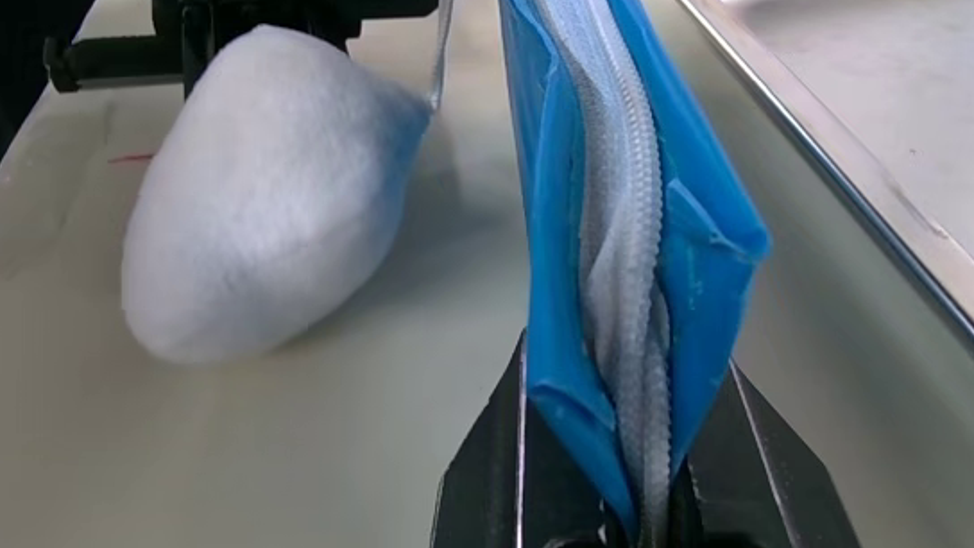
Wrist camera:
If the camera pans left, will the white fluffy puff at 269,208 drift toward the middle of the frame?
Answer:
yes
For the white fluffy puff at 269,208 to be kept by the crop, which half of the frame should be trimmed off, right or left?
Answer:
right
